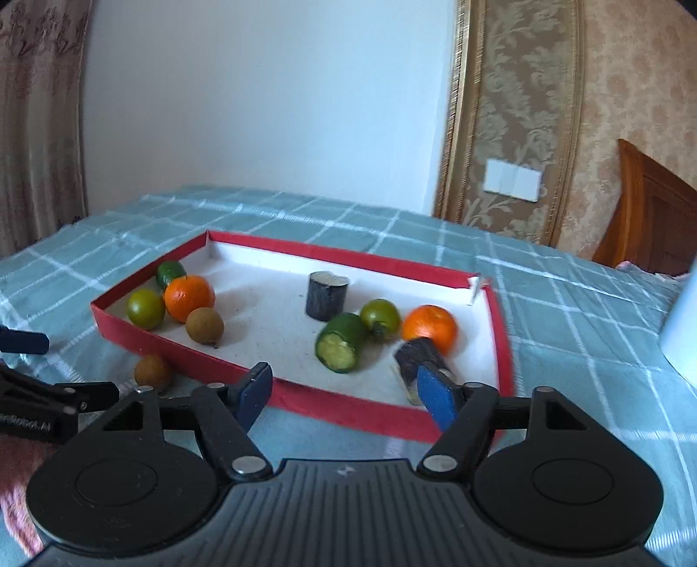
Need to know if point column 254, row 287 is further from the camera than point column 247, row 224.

No.

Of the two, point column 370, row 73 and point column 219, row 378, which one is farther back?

Point column 370, row 73.

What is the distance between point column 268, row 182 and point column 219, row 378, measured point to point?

Approx. 82.1cm.

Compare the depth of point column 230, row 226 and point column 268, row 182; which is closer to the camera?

Point column 230, row 226.

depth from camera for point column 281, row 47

Approx. 71.5cm.

